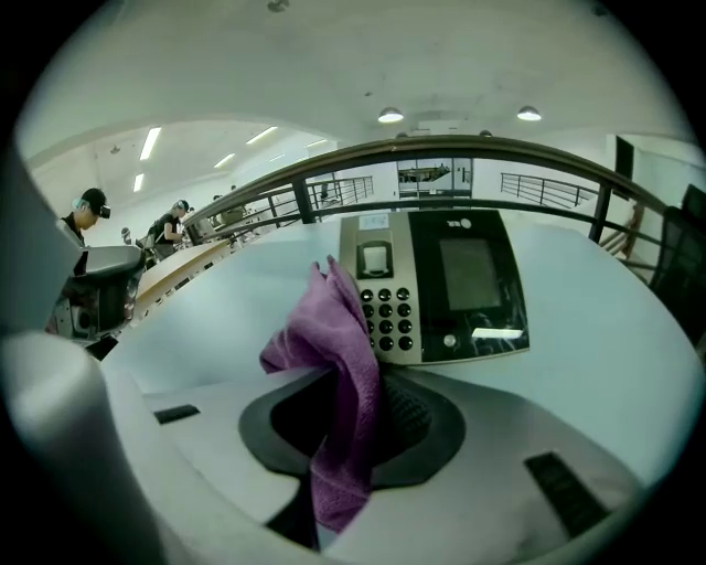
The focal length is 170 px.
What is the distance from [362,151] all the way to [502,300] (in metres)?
0.632

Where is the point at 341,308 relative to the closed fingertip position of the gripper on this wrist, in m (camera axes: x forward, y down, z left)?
(0.003, -0.034, 0.002)

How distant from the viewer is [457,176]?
5.033 m

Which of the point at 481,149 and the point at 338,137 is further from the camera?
the point at 338,137

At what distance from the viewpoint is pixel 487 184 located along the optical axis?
442.2cm

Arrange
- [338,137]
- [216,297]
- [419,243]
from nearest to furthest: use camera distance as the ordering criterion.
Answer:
[419,243] → [216,297] → [338,137]

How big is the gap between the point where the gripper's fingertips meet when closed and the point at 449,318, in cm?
7.9

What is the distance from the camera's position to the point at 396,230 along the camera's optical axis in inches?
5.37

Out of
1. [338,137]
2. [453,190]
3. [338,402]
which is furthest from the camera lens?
[453,190]

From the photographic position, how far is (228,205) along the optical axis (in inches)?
34.80

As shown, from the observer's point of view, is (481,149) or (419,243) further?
(481,149)

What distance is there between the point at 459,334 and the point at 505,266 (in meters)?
0.071

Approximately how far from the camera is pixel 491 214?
0.121 m

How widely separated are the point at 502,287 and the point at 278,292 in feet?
0.925

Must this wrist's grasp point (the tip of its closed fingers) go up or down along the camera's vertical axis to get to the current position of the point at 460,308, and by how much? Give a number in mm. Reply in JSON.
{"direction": "up", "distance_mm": 32}

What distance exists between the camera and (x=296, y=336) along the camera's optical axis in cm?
10.1

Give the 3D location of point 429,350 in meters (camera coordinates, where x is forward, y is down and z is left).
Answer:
(0.105, 0.049, -0.052)

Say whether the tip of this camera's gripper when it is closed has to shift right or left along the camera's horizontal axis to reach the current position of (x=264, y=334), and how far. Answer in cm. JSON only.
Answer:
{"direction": "left", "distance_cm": 10.2}

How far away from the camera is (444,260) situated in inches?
4.78

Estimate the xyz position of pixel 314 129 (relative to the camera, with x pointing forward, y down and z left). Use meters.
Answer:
(2.658, -3.034, 0.801)

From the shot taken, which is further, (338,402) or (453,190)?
(453,190)

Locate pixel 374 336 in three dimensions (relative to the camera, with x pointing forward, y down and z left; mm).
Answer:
(115, 40, -14)

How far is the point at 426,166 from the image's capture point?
524.9cm

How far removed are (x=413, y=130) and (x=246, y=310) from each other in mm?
6100

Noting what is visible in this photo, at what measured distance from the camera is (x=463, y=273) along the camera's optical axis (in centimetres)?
11.6

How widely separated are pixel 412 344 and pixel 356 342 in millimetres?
40

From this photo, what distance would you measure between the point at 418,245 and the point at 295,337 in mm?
114
